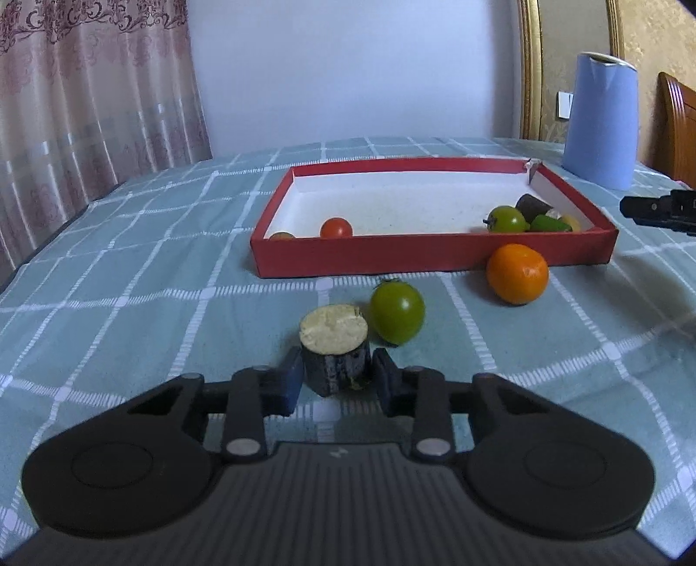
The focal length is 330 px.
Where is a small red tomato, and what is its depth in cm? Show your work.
Location: (334, 227)
Endpoints: (321, 227), (351, 227)
Apparent size = 351 - 321 = 30 px
Real size ≈ 2.4 cm
Depth = focal length × real size / apparent size = 330 × 2.4 / 30 = 26.4 cm
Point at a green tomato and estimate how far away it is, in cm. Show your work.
Location: (397, 307)
Endpoints: (379, 335), (413, 287)
Apparent size = √((413 - 379)² + (335 - 287)²) = 59 px
Real size ≈ 3.2 cm
Depth = focal length × real size / apparent size = 330 × 3.2 / 59 = 17.9 cm
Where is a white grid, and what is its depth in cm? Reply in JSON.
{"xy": [325, 411], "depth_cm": 14.7}
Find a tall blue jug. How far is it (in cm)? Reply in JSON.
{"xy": [600, 152], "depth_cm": 37.4}
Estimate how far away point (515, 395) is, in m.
0.080
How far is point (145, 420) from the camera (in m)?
0.063
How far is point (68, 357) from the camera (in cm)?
17.8
